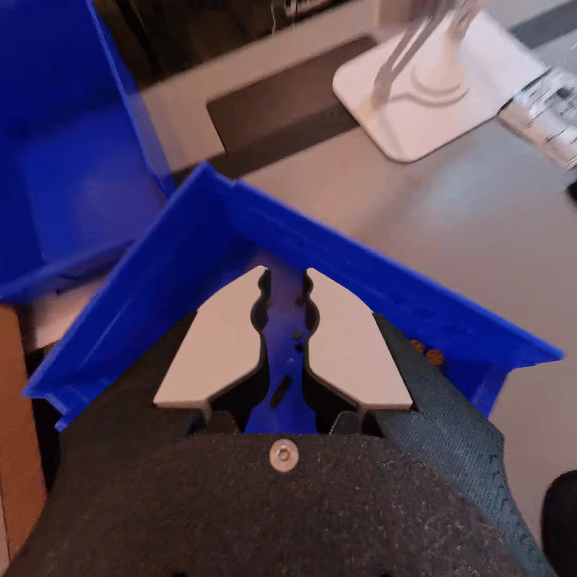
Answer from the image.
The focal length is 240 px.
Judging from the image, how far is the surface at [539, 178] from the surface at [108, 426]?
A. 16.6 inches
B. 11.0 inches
A
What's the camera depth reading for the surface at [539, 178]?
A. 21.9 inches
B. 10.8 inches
B
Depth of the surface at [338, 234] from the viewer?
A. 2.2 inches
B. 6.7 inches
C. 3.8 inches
B
